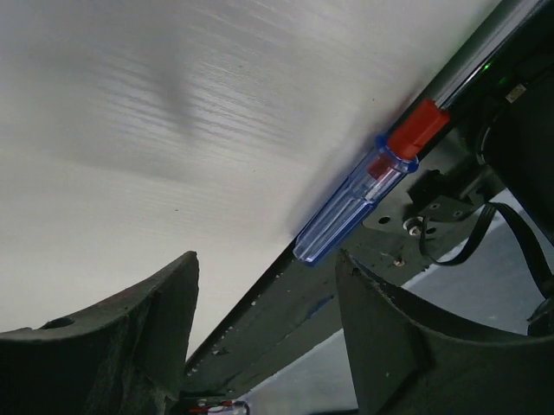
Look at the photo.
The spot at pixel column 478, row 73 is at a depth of 0.141 m.
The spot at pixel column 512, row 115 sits 0.134 m from the camera.
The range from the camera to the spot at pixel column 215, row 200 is 0.182 m.
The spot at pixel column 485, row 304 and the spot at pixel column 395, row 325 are 0.369 m apart.
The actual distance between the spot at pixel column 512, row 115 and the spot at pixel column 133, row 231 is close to 0.191 m.
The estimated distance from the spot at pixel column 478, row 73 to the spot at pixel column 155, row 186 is 0.154 m.
